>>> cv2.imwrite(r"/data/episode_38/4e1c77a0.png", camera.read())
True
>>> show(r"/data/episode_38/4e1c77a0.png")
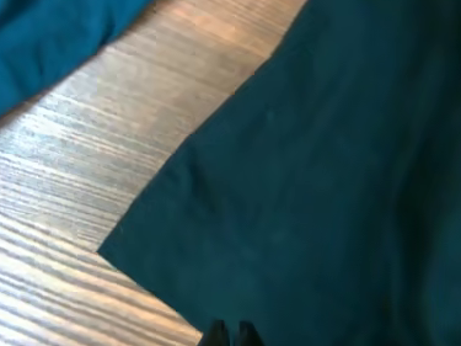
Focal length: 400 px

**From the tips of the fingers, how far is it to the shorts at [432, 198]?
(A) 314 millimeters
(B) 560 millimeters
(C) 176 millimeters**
C

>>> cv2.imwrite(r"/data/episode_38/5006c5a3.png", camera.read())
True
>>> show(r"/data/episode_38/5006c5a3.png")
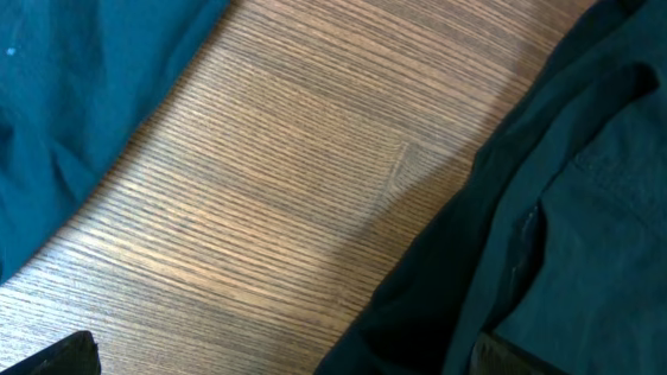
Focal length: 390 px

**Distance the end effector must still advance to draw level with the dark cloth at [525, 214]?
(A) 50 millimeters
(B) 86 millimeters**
B

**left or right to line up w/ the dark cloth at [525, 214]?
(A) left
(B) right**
B

